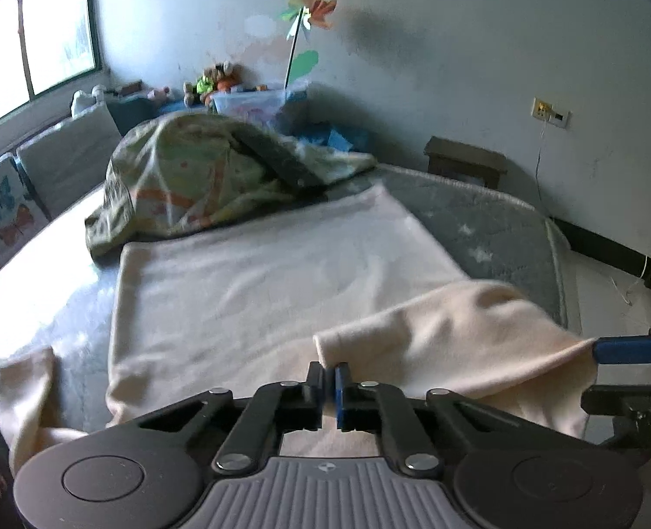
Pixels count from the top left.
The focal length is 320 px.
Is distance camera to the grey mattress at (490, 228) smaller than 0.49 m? Yes
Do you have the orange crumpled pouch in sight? No
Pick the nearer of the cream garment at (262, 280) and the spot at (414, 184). cream garment at (262, 280)
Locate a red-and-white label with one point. Not in the image
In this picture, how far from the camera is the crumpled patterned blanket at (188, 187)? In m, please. 0.320
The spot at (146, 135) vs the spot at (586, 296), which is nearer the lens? spot at (146, 135)
